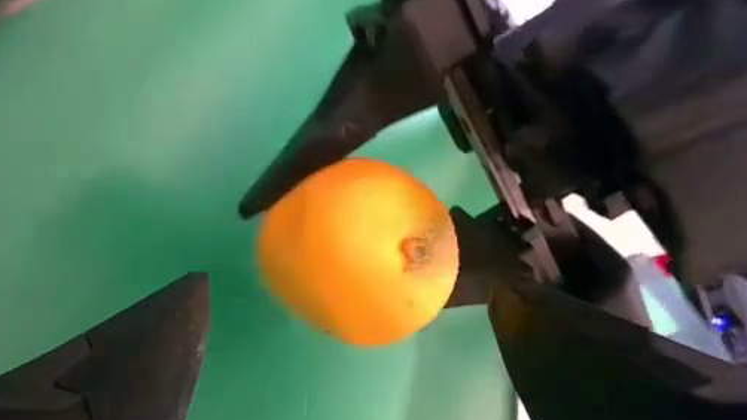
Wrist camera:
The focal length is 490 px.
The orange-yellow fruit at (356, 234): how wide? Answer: 4.9 cm
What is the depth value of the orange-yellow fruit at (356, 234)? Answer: 11.8 cm
